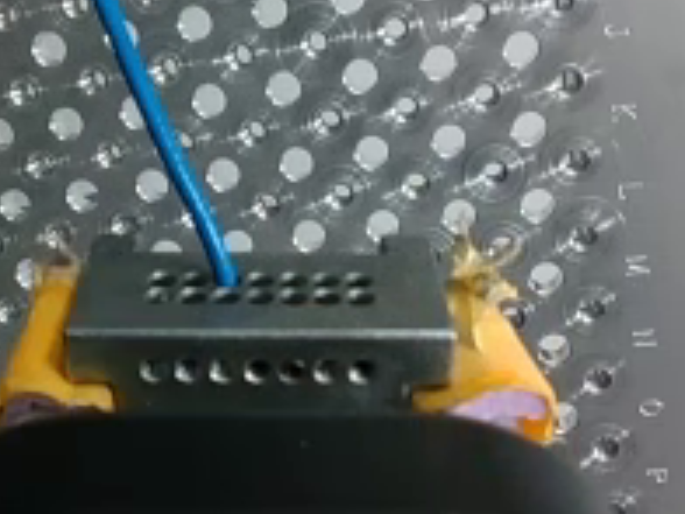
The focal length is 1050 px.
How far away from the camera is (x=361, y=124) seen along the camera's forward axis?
0.998 feet

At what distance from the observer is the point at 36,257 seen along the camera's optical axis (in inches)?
12.08

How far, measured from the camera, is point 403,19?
0.295m

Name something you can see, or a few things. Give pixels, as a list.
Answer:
- connector (253, 319)

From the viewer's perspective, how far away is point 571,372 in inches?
12.64

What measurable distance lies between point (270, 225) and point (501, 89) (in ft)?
0.250

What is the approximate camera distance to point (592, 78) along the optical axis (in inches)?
11.66

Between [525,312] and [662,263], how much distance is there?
0.133 feet

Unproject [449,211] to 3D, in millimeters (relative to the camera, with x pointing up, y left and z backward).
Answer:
(13, -31, -309)

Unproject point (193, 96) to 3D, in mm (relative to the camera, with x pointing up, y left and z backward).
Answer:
(46, 43, -300)

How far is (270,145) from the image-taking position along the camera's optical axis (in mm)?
305

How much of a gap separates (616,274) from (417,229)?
0.193 ft

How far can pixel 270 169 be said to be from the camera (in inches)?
12.09

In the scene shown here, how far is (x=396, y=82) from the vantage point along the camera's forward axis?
0.986 feet

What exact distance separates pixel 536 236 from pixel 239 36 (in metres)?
0.103
